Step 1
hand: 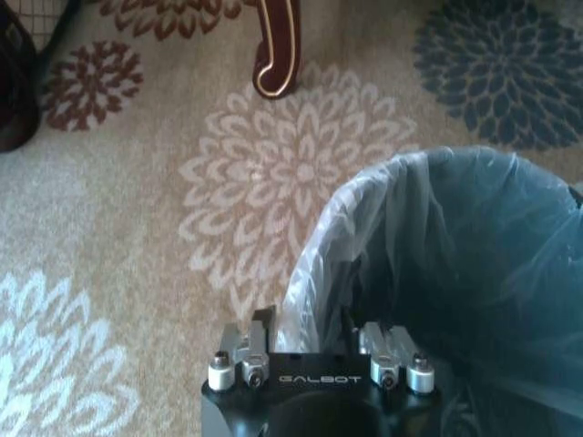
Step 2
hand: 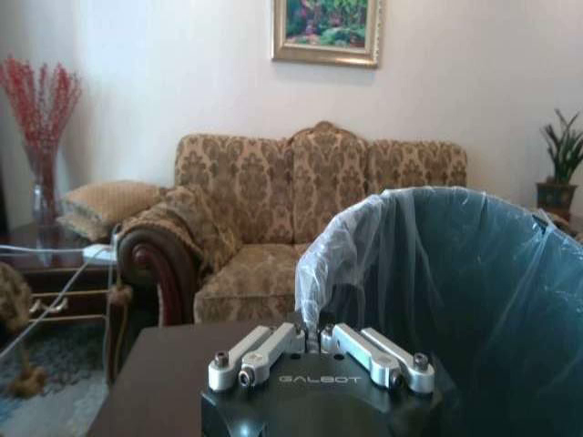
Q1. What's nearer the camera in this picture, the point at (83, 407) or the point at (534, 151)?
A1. the point at (83, 407)

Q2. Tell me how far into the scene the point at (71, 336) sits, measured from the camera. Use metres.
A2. approximately 1.677 metres

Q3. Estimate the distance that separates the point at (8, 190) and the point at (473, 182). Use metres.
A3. approximately 3.421 metres

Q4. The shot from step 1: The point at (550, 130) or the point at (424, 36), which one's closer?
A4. the point at (550, 130)

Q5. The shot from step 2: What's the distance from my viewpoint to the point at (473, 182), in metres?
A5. approximately 2.375 metres

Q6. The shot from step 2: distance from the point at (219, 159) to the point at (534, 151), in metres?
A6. approximately 2.778 metres

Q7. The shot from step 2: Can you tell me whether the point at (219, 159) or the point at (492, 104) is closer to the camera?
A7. the point at (219, 159)

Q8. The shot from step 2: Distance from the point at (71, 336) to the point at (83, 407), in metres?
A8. approximately 0.463 metres

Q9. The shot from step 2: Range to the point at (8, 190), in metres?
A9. approximately 2.018 metres

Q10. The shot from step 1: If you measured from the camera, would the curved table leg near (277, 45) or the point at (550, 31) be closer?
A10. the curved table leg near (277, 45)

